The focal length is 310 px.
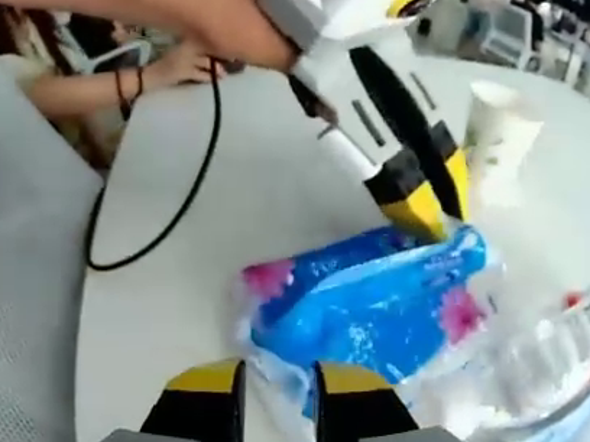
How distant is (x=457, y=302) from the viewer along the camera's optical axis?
15.5 cm

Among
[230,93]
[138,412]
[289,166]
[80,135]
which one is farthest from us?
[80,135]

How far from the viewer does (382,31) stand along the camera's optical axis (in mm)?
132

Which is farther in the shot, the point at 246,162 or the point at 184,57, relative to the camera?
the point at 184,57

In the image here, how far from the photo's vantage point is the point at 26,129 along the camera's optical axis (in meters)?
0.168

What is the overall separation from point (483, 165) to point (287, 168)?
6.66 inches

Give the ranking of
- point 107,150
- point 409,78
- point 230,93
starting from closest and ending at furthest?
point 409,78 < point 230,93 < point 107,150

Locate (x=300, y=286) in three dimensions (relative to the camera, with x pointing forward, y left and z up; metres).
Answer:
(0.137, -0.002, -0.030)

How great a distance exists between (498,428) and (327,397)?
4.75 inches

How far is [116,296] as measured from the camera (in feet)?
0.546

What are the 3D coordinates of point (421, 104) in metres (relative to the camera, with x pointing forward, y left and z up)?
(0.157, -0.073, 0.067)

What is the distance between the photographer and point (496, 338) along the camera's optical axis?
5.76 inches

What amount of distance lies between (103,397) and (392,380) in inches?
5.99

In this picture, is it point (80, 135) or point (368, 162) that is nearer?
point (368, 162)

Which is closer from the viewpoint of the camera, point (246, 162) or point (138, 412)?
point (138, 412)

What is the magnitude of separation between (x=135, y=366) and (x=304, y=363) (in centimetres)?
9.3

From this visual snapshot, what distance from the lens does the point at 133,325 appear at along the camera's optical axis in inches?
6.08

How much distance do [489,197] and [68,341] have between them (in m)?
0.353

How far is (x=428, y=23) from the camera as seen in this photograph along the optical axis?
11.274 ft

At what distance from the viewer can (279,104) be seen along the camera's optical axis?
1.111ft

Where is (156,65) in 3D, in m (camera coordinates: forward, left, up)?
(0.374, 0.197, 0.229)

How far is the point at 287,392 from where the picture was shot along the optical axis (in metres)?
0.127

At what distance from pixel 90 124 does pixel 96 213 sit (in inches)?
20.10
